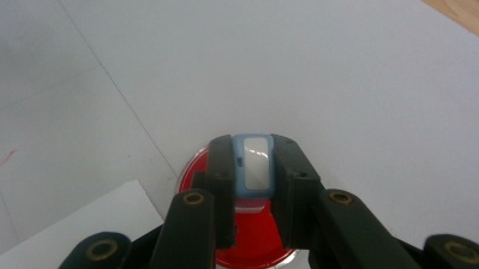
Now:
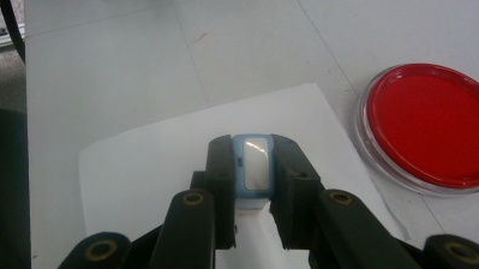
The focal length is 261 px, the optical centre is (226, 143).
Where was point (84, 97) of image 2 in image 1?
out of view
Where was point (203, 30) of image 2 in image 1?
[11, 147]
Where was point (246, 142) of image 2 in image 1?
moved
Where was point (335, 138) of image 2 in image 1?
hidden
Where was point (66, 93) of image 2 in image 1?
out of view
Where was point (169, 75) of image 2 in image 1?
out of view
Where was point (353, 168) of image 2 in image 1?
hidden
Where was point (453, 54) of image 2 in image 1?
[265, 112]
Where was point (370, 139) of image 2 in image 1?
hidden
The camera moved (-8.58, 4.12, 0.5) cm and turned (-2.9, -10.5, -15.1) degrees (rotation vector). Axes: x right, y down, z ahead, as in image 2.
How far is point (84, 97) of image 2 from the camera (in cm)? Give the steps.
In image 1: out of view, so can't triangulate
Depth by eye ≈ 16.3 cm
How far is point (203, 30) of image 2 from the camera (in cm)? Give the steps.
In image 1: (11, 147)
Lens distortion: small
With the camera's turn undone = (11, 147) rotated by (2.9, 10.5, 15.1) degrees = (87, 90)
Disparity in x = 87 − 203 = -116 px
Pixels from centre = 87 − 226 = -139 px
Depth = (focal length × move right − pixels from centre × move ahead) / disparity = (261 × (-8.58) − (-139) × 0.5) / (-116) = (-2239.38 − (-69.5)) / (-116) = -2169.88 / (-116) = 18.7 cm
